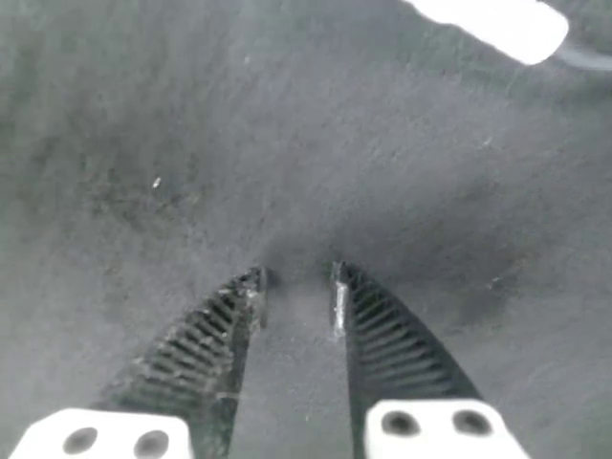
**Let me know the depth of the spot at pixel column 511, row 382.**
That's 5.6 in.

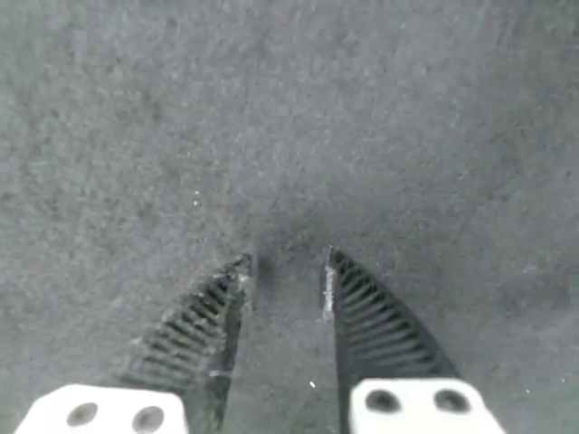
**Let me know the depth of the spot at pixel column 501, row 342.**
That's 6.2 in.

